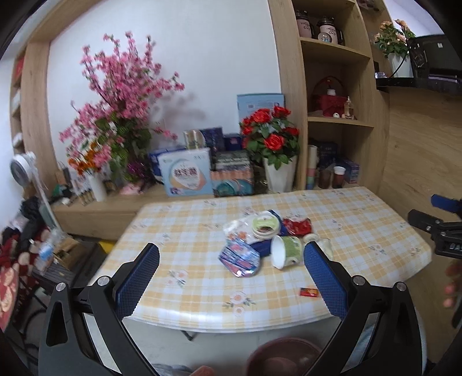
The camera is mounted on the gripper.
* **true width of the blue foil wrapper at pixel x=240, y=257:** 87 mm
